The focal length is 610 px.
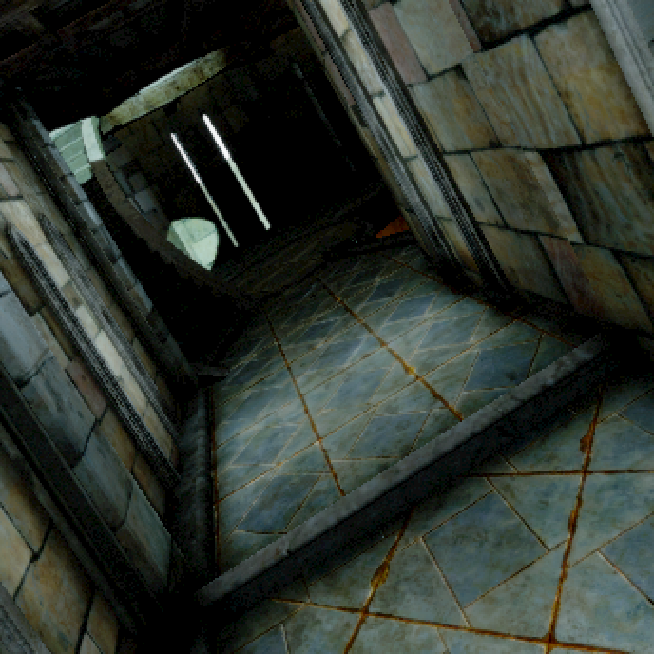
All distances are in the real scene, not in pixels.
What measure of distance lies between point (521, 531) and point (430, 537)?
1.65ft

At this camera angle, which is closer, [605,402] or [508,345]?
[605,402]

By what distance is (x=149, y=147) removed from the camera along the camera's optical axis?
560 inches

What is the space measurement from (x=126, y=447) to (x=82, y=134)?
26.3ft

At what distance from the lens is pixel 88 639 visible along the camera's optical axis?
299 cm

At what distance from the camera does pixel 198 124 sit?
14.5 metres

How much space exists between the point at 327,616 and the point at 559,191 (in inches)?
103

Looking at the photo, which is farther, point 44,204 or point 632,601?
point 44,204

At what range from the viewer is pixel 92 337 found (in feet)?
16.8

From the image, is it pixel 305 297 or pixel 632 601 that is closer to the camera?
pixel 632 601

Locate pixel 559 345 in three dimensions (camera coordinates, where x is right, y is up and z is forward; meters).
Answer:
(1.62, -0.07, 4.55)

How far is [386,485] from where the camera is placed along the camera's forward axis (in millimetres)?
3880

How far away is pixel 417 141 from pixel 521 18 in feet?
7.25

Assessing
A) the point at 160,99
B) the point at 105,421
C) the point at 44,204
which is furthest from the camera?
the point at 160,99

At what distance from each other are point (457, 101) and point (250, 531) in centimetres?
326

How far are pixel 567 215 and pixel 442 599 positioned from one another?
216cm

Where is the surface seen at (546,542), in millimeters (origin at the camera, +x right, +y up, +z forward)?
(1011, -964, 3198)

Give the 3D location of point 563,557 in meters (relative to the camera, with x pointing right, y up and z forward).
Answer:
(1.04, -0.99, 3.08)

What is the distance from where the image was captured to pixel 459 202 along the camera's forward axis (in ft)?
16.3

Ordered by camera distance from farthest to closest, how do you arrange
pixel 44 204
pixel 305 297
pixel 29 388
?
1. pixel 305 297
2. pixel 44 204
3. pixel 29 388

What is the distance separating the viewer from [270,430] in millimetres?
5678

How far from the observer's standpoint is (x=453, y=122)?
4235 millimetres

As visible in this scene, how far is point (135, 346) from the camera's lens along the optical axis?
633cm
